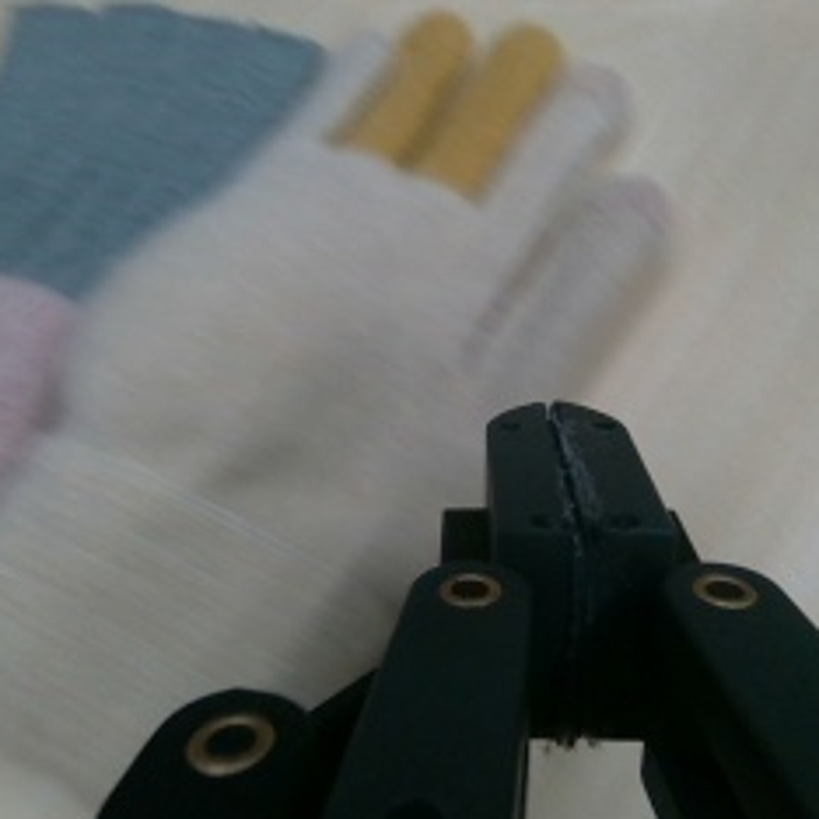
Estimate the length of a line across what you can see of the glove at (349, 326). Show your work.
Physical size: about 20.0 cm
Edges: (32, 759), (554, 48)
Size in the image = sqrt((554 - 32)^2 + (759 - 48)^2) = 882 px
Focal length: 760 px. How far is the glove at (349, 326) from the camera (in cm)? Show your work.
Depth = focal length * physical size / size in the image = 760 * 20.0 / 882 = 17.2 cm
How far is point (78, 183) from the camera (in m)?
0.181
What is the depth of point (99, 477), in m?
0.161
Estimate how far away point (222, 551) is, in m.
0.153
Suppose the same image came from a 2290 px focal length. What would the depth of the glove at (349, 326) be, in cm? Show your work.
Depth = focal length * physical size / size in the image = 2290 * 20.0 / 882 = 51.9 cm
